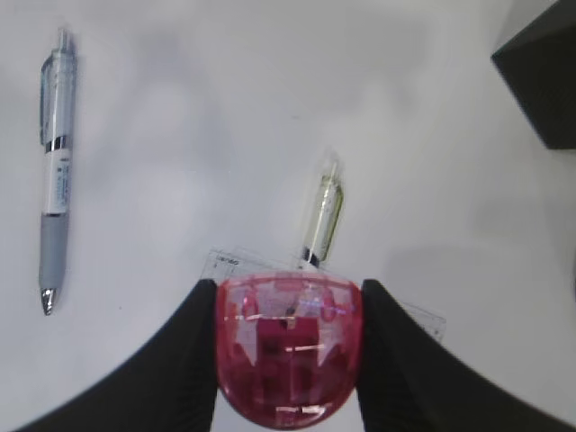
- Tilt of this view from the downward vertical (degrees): 11
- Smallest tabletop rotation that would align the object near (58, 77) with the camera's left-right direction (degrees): 85
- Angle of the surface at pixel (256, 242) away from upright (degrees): 90
